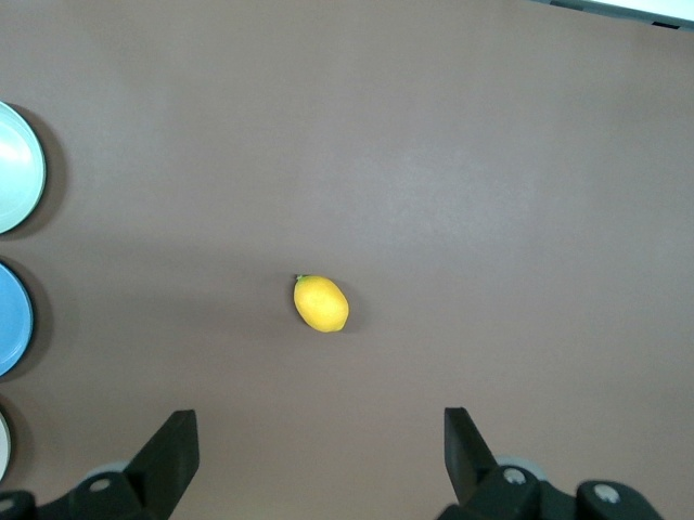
Q: What's the lemon's width (inches)? Reply in plain English.
A: The breadth of the lemon is about 2.8 in.
